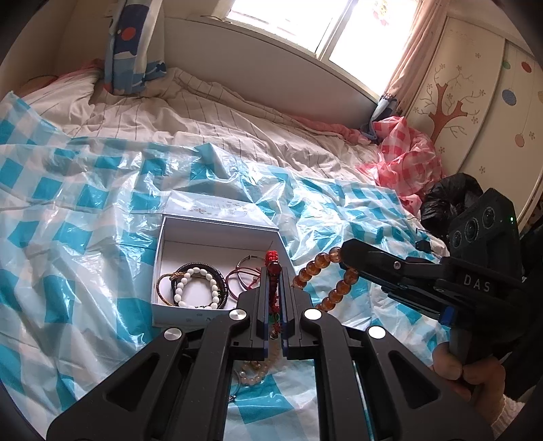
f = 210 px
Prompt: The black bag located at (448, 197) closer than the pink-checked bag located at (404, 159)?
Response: Yes.

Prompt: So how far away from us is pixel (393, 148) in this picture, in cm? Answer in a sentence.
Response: I'd estimate 100.2 cm.

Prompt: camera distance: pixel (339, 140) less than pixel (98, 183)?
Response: No.

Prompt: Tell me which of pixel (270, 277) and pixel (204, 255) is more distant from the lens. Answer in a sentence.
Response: It's pixel (204, 255).

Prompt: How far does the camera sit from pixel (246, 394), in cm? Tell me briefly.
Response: Depth: 16.5 cm.

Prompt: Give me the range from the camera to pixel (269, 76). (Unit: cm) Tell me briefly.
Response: Somewhere near 85.6 cm.

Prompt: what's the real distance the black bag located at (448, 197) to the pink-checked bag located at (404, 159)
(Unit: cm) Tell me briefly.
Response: About 31.8 cm, straight-line.

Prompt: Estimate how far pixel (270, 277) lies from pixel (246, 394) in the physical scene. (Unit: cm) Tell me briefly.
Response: About 16.1 cm apart.

